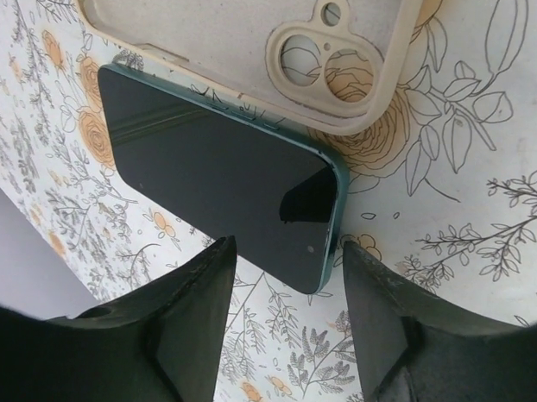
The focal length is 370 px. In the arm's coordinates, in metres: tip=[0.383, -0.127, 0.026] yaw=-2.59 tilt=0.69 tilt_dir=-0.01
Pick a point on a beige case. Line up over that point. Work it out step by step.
Beige case: pixel (276, 47)
Where the gripper would land: (294, 241)
Error right in the image ≈ -0.010 m
Error up in the image ≈ 0.074 m
Image right, in the arm's axes = (cos(yaw), sin(yaw)) = (cos(-2.59), sin(-2.59)) = (-0.852, -0.524)
Image up, in the arm's axes = (-sin(yaw), cos(yaw)) = (0.524, -0.852)
Move = error right * image right + error up * image up = -0.010 * (-0.852, -0.524) + 0.074 * (0.524, -0.852) = (0.047, -0.058) m
New position = tip + move = (0.383, -0.127) + (0.047, -0.058) = (0.430, -0.185) m
Distance to move = sqrt(0.047^2 + (-0.058)^2) = 0.075 m
Lined up before moving (within 0.02 m)? 0.075 >= 0.02, so no
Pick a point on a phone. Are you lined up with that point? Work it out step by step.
Phone: pixel (249, 179)
Where the gripper would land: (294, 241)
Error right in the image ≈ -0.023 m
Error up in the image ≈ 0.022 m
Image right, in the arm's axes = (cos(yaw), sin(yaw)) = (cos(-2.59), sin(-2.59)) = (-0.852, -0.524)
Image up, in the arm's axes = (-sin(yaw), cos(yaw)) = (0.524, -0.852)
Move = error right * image right + error up * image up = -0.023 * (-0.852, -0.524) + 0.022 * (0.524, -0.852) = (0.031, -0.007) m
New position = tip + move = (0.383, -0.127) + (0.031, -0.007) = (0.414, -0.134) m
Distance to move = sqrt(0.031^2 + (-0.007)^2) = 0.032 m
Lined up (within 0.02 m)? 0.032 >= 0.02, so no
